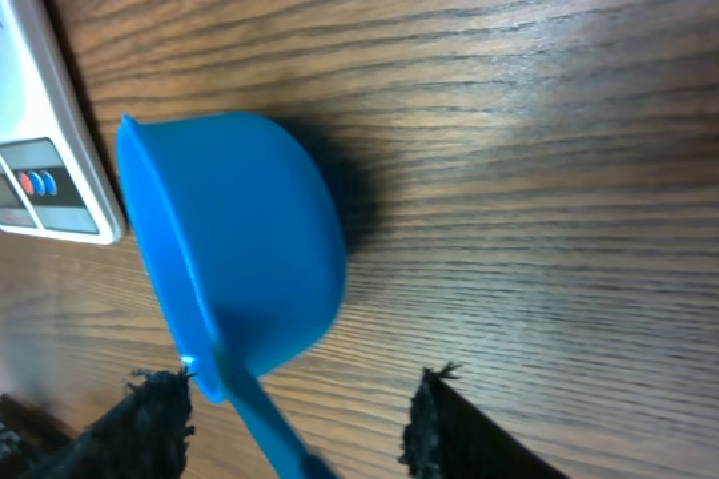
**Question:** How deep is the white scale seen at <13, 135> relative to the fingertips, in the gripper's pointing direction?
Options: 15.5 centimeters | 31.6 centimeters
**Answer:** 15.5 centimeters

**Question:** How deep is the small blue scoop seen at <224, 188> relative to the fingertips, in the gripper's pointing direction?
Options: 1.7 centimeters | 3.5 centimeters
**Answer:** 3.5 centimeters

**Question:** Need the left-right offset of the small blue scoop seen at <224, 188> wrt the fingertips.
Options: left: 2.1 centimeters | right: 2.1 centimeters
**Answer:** left: 2.1 centimeters

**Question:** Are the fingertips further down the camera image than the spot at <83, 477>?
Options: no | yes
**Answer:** no

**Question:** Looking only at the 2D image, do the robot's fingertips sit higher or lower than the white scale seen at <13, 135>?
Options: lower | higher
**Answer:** lower

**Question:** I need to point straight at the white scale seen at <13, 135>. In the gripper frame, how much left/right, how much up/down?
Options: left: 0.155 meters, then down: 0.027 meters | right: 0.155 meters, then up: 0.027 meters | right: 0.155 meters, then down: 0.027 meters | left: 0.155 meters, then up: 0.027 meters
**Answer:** left: 0.155 meters, then up: 0.027 meters

